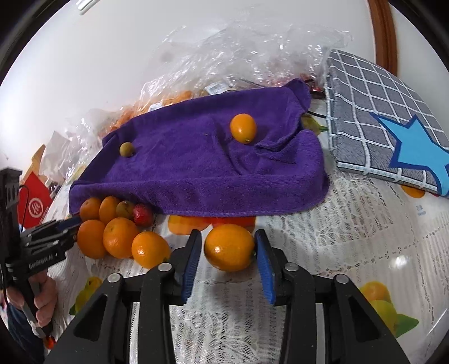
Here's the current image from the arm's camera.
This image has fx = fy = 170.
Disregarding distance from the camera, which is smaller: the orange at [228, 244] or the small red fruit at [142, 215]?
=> the small red fruit
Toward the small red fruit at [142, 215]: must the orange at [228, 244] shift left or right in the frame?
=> left
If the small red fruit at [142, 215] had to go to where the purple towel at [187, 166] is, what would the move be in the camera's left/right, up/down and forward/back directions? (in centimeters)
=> 3.3 cm to the right, 5.3 cm up, 5.1 cm forward
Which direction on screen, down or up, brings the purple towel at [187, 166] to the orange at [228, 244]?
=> down
